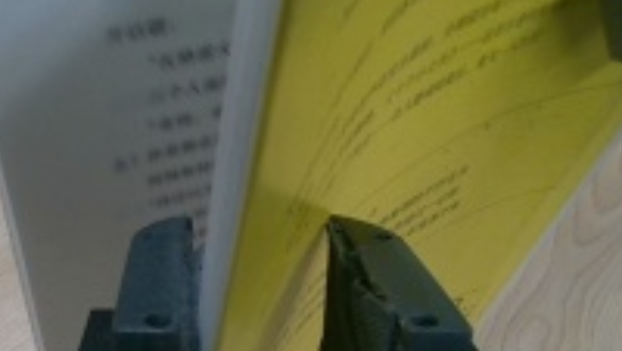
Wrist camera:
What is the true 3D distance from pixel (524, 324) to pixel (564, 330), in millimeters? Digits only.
19
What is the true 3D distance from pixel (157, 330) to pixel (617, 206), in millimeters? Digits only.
344
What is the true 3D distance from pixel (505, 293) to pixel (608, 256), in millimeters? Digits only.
65
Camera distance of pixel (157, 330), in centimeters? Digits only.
7.2
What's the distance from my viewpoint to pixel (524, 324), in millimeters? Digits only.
304
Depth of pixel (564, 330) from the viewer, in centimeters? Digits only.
30.9
